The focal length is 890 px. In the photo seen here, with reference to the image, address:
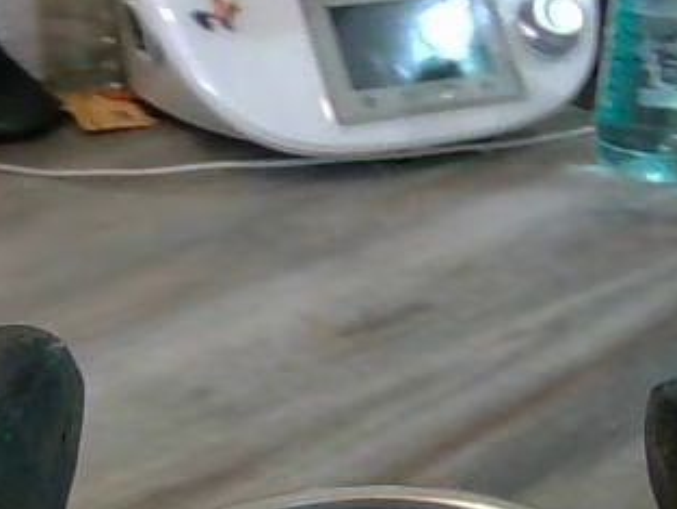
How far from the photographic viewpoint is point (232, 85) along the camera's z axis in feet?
1.503

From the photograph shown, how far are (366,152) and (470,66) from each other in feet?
0.277

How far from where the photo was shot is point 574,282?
37.3cm

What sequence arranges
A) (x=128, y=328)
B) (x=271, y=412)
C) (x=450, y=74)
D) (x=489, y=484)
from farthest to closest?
(x=450, y=74)
(x=128, y=328)
(x=271, y=412)
(x=489, y=484)

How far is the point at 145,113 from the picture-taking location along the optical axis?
23.29 inches

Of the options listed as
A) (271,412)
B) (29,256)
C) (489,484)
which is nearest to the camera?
(489,484)

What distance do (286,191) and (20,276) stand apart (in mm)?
152

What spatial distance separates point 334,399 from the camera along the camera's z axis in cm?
29.4

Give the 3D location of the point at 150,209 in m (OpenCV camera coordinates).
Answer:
(-0.098, -0.023, 0.454)

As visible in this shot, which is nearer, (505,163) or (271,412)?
(271,412)

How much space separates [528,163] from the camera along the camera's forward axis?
1.672 feet

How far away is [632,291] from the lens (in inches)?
14.44

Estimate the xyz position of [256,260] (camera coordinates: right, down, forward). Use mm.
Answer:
(-37, 3, 396)

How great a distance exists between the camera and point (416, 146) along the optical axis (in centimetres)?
48.7

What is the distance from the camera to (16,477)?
0.076 m

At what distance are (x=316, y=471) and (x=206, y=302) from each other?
4.70 inches

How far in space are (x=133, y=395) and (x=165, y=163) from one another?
242 mm

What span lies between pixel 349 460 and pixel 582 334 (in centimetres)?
11.7

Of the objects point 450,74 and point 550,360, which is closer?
point 550,360

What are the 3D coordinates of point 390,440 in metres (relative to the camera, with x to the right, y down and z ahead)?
(0.016, 0.059, 0.273)

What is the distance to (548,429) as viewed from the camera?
0.277 metres

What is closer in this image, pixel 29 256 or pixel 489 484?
pixel 489 484

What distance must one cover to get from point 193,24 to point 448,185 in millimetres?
158
